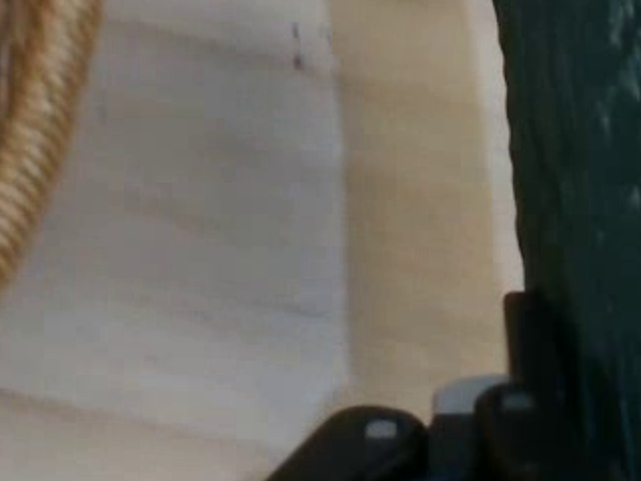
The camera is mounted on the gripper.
Input: Estimate how far from the lens the cucumber @ 601,73 is.
Output: 16.7 centimeters
Input: quick q: the point at 469,339 under 20 centimeters from the cam? Write 1 for yes and 0 for no.
Output: 0
Input: I'd like to know which is nearer the camera: the point at 303,231 or the point at 569,217.
Output: The point at 569,217
Input: How much distance separates the camera from the point at 305,151?
Output: 28.6 centimeters
Input: If I drew a straight line from the cucumber @ 601,73 to the point at 259,309, how long would it be?
Output: 12.6 centimeters
Input: What's the depth to the point at 255,169?
Output: 28.4 centimeters
Input: What's the camera depth reading for the point at 233,139?
Output: 28.6 centimeters
Input: From this vantage point, how far off is the point at 259,309?
Output: 27.4 centimeters
